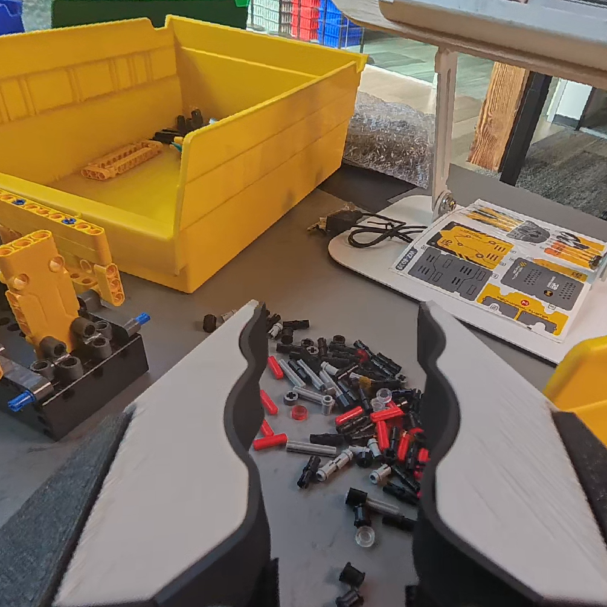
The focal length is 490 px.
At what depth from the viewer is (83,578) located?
6.4 centimetres

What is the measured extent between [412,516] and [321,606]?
0.177ft

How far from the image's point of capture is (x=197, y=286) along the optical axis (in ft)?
1.06

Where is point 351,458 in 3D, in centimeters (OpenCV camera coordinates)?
(2.3, 7.3, 21.8)

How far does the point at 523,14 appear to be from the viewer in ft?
0.80

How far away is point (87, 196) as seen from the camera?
0.42 m

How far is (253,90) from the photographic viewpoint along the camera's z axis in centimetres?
51.8

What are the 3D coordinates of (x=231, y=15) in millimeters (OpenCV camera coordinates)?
(-91, -375, 701)

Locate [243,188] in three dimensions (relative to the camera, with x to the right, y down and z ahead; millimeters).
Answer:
(-37, -72, 329)

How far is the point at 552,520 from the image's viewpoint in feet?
0.21

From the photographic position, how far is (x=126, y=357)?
0.801ft

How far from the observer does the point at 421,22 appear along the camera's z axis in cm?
28.7

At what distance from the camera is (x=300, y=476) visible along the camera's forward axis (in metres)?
0.21
